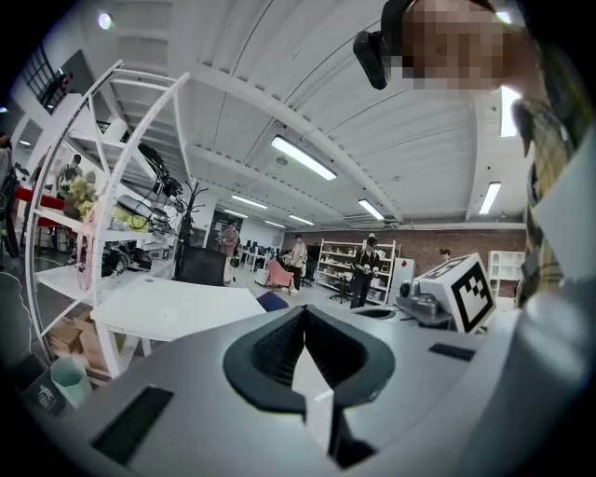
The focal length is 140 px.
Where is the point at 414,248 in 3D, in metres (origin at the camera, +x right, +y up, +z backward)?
(3.446, -0.316, -3.555)

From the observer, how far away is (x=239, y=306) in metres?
0.748

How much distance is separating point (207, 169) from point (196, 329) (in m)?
4.265

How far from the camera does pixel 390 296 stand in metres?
3.327

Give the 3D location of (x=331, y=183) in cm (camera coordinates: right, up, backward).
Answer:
(75.4, 128.8, -319.7)

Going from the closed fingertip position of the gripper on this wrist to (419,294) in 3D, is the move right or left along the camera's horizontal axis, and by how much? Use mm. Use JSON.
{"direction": "right", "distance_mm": 131}

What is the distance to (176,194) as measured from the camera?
3.653ft

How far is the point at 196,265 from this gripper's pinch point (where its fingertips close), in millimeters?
1628

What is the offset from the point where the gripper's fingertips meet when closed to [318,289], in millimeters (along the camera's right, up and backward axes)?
(614, -1767, -4669)

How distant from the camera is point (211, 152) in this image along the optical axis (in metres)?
2.539

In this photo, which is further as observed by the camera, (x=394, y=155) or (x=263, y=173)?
(x=263, y=173)

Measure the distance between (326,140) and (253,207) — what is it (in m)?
3.822

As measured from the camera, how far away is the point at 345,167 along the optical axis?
2.210 metres

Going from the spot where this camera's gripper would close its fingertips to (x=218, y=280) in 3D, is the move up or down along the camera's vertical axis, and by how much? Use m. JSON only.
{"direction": "down", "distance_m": 0.415}

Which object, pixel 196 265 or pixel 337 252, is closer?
pixel 196 265

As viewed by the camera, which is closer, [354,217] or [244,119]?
[244,119]

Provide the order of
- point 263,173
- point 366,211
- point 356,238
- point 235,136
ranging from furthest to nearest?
point 356,238 → point 366,211 → point 263,173 → point 235,136

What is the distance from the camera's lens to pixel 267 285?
3960mm

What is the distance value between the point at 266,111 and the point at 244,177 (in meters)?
2.467

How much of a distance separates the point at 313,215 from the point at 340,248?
1642 mm

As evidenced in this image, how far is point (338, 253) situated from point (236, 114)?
483.1 centimetres

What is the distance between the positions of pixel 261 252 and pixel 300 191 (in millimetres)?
2637

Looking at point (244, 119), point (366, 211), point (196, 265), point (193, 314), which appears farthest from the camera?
point (366, 211)

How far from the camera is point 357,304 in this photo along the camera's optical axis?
2.219 m

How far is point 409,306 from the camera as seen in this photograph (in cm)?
12.7

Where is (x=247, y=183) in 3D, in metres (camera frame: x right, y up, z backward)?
(-1.607, 1.632, -3.958)

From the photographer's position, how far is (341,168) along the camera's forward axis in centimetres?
250.6
